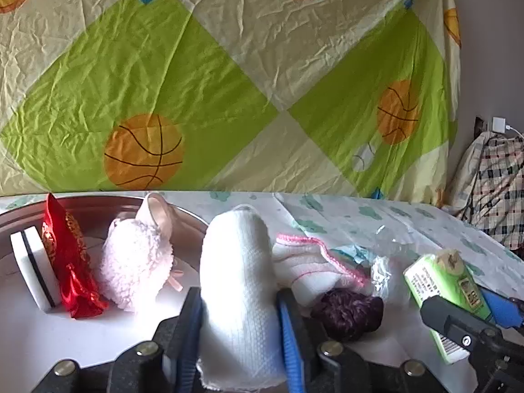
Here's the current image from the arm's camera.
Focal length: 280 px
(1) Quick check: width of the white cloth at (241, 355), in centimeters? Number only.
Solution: 2.9
